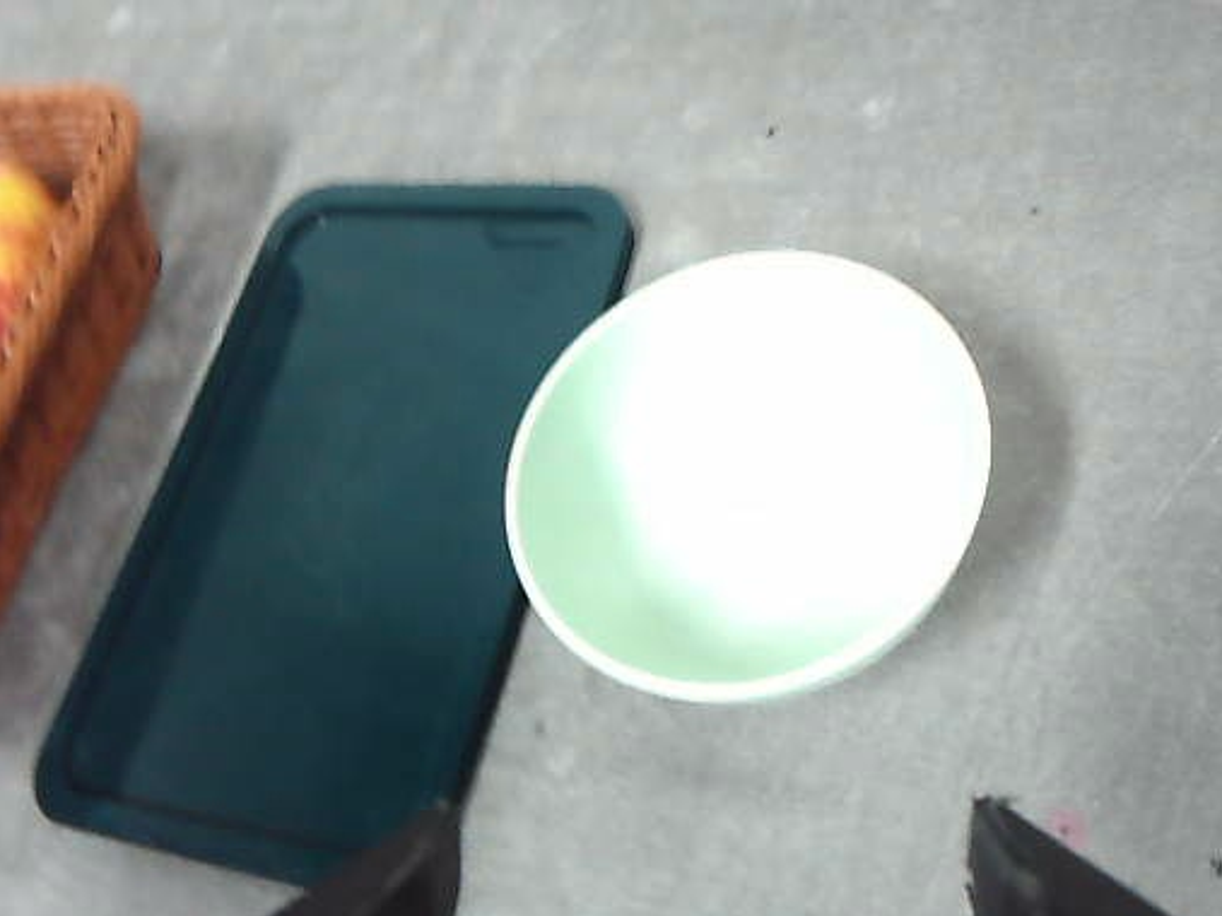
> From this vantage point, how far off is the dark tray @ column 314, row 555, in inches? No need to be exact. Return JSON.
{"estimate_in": 15}
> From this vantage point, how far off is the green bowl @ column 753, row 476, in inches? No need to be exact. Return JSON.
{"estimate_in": 14}
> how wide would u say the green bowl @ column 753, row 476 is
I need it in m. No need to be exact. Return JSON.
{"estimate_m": 0.14}
